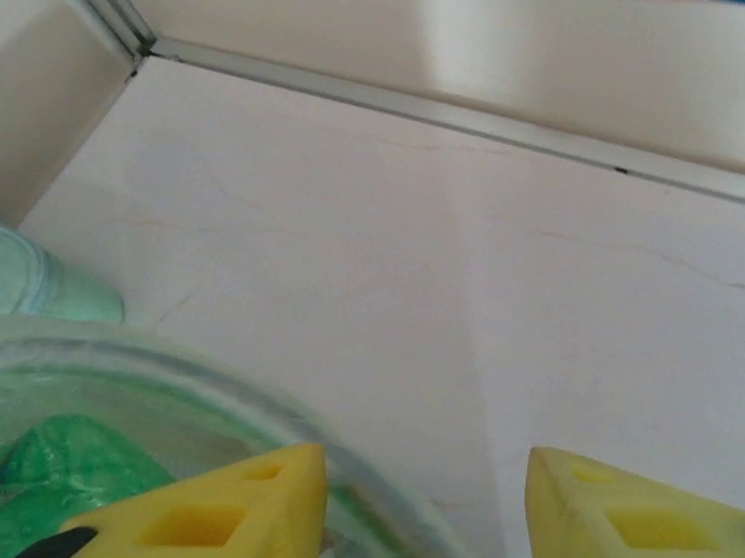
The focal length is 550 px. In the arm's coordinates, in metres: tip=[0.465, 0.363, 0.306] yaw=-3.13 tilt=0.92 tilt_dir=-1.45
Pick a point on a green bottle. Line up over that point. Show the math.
Green bottle: at (58, 471)
Spot straight below the gripper: (489, 521)
Error right in the image ≈ -0.110 m
Error up in the image ≈ 0.005 m
Image right, in the arm's axes = (cos(yaw), sin(yaw)) = (cos(-3.13), sin(-3.13)) = (-1.000, -0.012)
Image up, in the arm's axes = (-sin(yaw), cos(yaw)) = (0.012, -1.000)
Move = error right × image right + error up × image up = -0.110 × (-1.000, -0.012) + 0.005 × (0.012, -1.000) = (0.110, -0.004) m
Target = tip + move = (0.465, 0.363) + (0.110, -0.004) = (0.575, 0.359) m
Length of the move = √(0.110² + (-0.004)²) = 0.110 m
Lined up to begin with (within 0.02 m)? 0.110 ≥ 0.02, so no
